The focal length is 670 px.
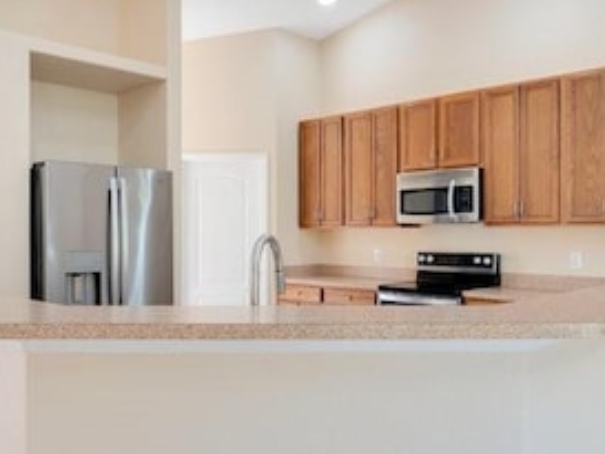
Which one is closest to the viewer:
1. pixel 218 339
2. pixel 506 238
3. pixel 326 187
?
pixel 218 339

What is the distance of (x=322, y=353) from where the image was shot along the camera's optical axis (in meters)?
1.68

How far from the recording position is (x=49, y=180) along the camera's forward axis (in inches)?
149

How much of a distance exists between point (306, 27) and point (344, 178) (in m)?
1.43

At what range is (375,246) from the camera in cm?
598

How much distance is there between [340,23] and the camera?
612 centimetres

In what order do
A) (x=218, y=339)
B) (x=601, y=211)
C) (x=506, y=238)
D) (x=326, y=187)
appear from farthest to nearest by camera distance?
(x=326, y=187)
(x=506, y=238)
(x=601, y=211)
(x=218, y=339)

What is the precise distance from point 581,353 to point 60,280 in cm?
288

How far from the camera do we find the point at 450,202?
4.99m

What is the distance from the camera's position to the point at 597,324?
5.01 feet

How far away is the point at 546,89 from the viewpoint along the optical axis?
15.1ft

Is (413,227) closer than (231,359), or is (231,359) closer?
(231,359)

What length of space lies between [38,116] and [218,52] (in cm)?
230

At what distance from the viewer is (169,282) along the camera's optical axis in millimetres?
4270

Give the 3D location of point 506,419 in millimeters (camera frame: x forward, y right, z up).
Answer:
(1688, 521, -497)

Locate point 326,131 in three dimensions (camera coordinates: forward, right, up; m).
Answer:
(6.00, 0.21, 0.82)

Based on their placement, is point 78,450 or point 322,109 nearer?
point 78,450

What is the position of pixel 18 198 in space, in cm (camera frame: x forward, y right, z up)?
(378, -161, 15)

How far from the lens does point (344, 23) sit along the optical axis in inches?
242

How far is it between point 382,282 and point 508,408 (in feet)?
13.0

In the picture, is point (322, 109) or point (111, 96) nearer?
point (111, 96)

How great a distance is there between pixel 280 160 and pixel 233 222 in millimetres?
697

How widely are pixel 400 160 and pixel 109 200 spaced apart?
2.44 meters
